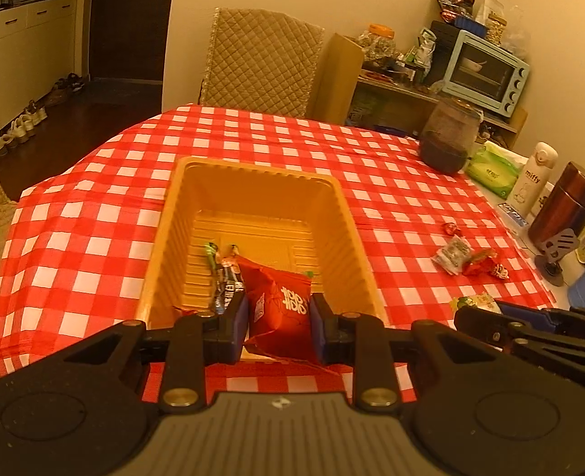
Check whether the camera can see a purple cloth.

No.

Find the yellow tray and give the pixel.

180,212

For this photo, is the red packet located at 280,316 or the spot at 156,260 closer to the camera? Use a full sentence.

Of the red packet located at 280,316 and the spot at 156,260, nearest the camera position is the red packet located at 280,316.

